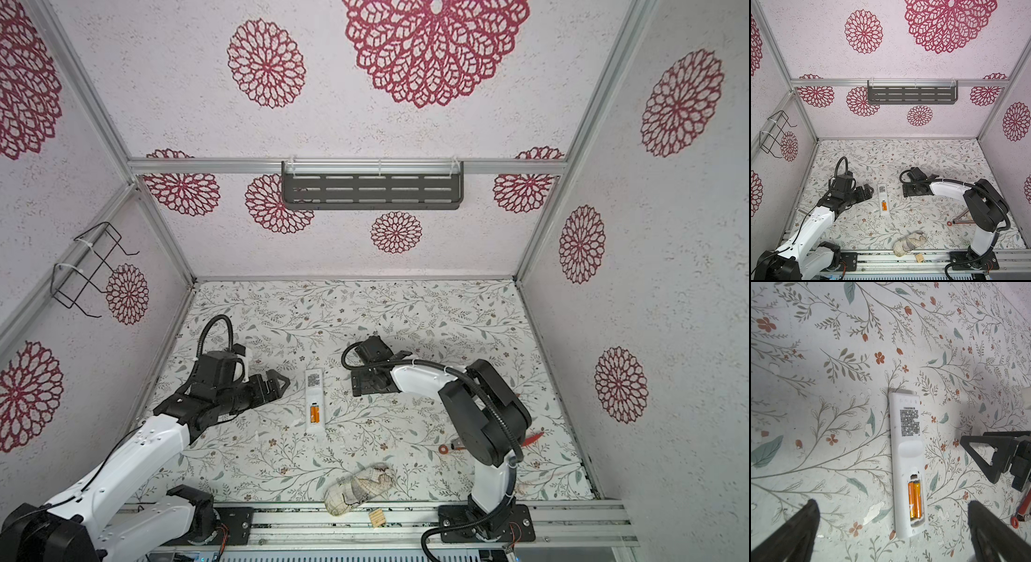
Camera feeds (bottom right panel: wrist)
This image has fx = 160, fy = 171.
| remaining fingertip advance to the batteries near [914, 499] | 84 millimeters. |
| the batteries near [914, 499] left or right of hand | Right. |
